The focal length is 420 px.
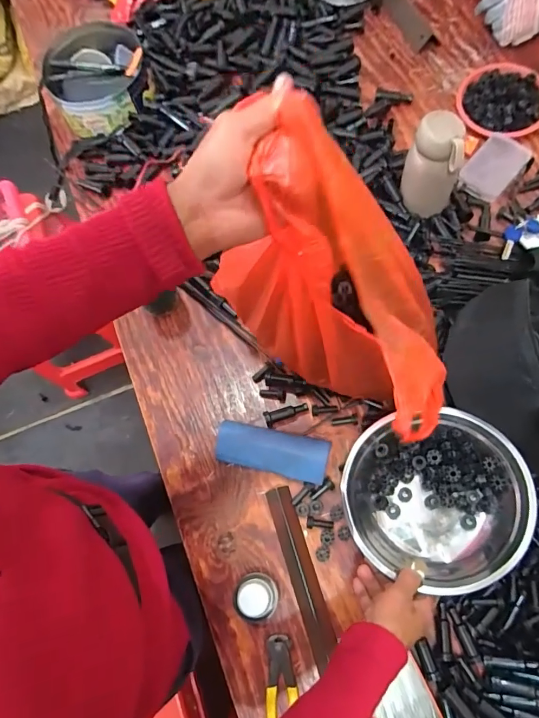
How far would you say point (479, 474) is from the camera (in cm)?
50.4

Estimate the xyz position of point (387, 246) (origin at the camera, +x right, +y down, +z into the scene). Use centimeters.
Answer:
(12.5, -11.2, 44.8)

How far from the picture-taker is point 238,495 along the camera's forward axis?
23.30 inches

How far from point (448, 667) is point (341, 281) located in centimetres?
51.2

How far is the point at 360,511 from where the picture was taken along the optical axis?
55.2 centimetres

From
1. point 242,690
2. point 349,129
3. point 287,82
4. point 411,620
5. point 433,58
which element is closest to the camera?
point 287,82

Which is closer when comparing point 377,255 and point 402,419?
point 402,419

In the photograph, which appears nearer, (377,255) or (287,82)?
(287,82)

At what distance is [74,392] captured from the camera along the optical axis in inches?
61.13

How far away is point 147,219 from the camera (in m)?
0.34

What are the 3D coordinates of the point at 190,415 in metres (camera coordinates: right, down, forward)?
(-0.120, 0.093, 0.650)

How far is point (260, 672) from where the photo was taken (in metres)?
0.50

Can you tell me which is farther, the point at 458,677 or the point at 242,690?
the point at 242,690

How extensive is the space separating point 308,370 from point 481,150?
1.691ft

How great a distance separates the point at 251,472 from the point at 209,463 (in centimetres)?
6.5

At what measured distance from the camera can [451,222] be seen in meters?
0.71

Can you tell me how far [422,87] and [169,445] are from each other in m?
0.80

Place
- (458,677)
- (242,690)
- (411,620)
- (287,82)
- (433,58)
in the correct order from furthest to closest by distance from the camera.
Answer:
(433,58), (242,690), (458,677), (411,620), (287,82)

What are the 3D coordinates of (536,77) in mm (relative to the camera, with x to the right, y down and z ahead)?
(481, -491, 799)

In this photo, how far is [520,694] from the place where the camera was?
41.5cm

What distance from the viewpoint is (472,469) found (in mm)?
512

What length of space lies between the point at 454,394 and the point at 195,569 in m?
0.44

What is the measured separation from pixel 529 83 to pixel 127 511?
963 millimetres
